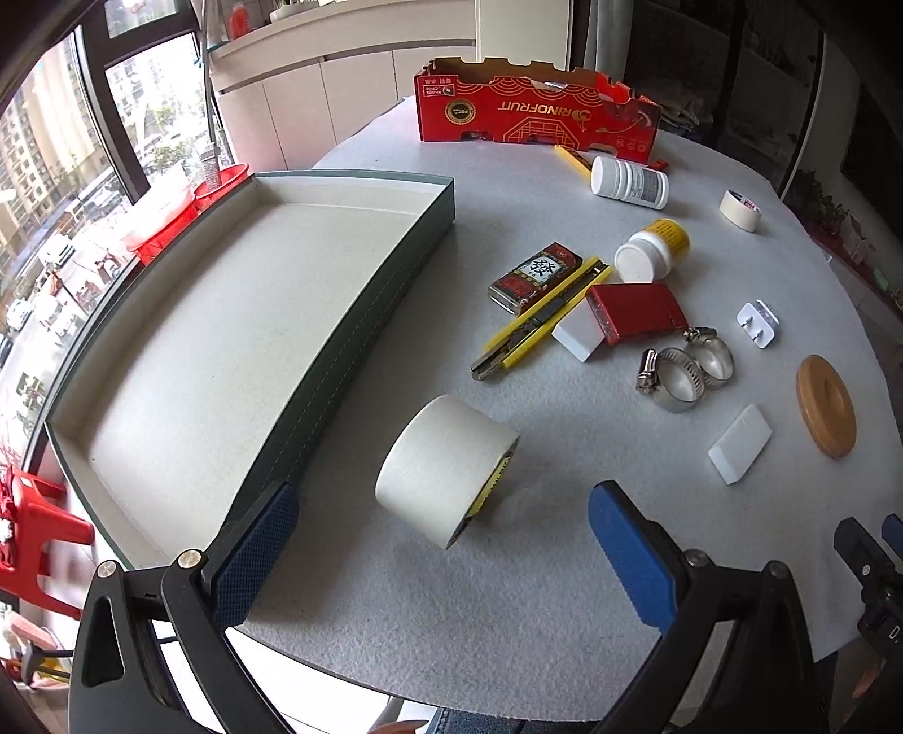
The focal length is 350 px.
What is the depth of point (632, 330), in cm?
16.1
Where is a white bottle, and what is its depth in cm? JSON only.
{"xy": [616, 179], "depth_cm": 23.6}
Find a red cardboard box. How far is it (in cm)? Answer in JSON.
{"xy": [496, 100], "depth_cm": 28.5}
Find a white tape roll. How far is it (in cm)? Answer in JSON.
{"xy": [443, 464], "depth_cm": 10.1}
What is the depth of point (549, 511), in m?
0.135
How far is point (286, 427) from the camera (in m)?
0.124
